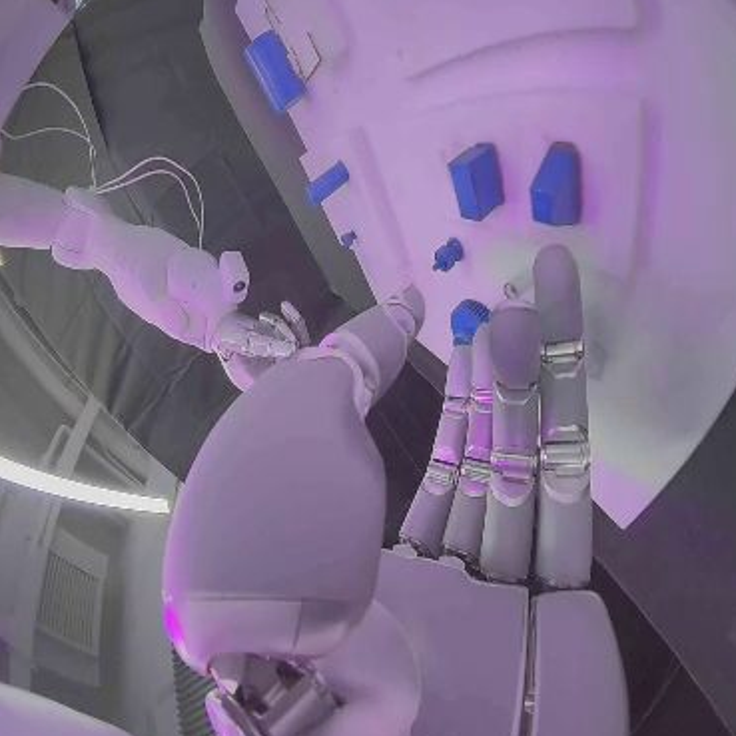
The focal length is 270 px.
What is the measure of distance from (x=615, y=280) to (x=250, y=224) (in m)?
1.143

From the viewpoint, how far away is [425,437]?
80.7 cm

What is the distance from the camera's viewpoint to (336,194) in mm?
264

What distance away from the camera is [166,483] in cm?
174.4

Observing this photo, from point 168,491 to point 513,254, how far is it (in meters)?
2.384

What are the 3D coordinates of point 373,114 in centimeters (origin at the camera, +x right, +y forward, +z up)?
(0.2, 14.9, 13.1)

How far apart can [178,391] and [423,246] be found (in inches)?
48.16

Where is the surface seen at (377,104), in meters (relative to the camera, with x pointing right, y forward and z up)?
(0.004, 0.140, 0.130)

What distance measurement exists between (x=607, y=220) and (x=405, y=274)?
18.6 centimetres

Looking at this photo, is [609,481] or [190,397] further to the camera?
[190,397]

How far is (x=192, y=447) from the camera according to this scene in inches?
45.70

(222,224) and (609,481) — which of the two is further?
(222,224)

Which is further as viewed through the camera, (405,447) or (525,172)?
(405,447)

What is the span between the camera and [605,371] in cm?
10.2

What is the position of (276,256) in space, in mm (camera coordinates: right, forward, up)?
(-375, 1054, 368)

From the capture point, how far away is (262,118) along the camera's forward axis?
386mm

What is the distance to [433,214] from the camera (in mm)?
157

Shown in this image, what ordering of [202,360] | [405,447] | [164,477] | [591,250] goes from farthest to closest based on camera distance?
[164,477] → [202,360] → [405,447] → [591,250]

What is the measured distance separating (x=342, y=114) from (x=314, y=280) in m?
1.025

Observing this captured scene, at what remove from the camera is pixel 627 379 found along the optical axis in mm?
90

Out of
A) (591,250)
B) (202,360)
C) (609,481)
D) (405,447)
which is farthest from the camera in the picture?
(202,360)

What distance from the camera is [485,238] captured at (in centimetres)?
13.1

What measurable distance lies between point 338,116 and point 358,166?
41 millimetres
